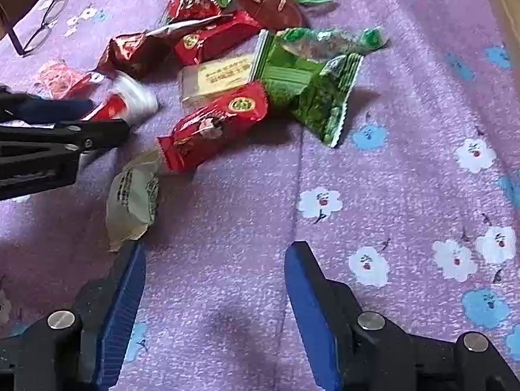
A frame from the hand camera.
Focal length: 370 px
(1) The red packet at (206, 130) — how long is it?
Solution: 66 millimetres.
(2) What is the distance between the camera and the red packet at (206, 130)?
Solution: 195 millimetres.
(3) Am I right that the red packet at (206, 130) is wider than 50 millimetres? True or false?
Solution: False.
